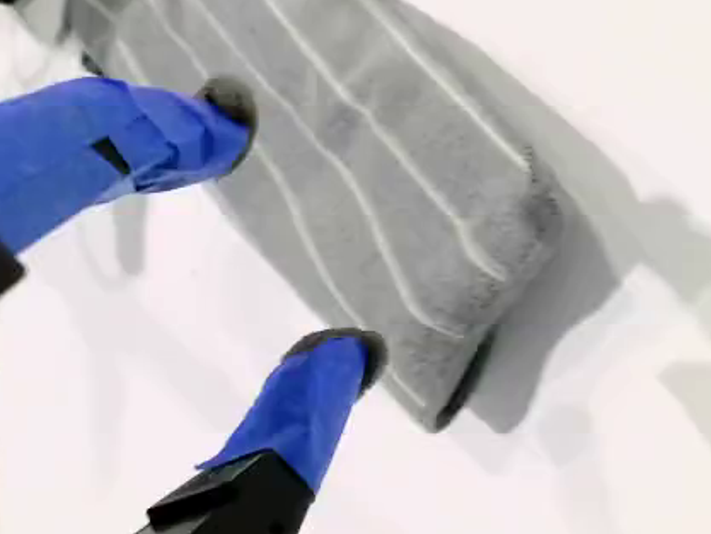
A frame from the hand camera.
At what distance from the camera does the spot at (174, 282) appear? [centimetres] Close to 40.5 cm.
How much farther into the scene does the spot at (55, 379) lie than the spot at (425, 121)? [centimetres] Just about 32.9 cm.
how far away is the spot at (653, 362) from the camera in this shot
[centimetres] Somewhere near 20.6 cm.
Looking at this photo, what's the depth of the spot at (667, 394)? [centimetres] Depth: 20.4 cm.
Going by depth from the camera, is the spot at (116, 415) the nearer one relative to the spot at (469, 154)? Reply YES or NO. NO
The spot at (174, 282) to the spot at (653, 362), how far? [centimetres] It comes to 26.5 cm.
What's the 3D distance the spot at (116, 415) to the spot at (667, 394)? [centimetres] Around 37.4 cm.
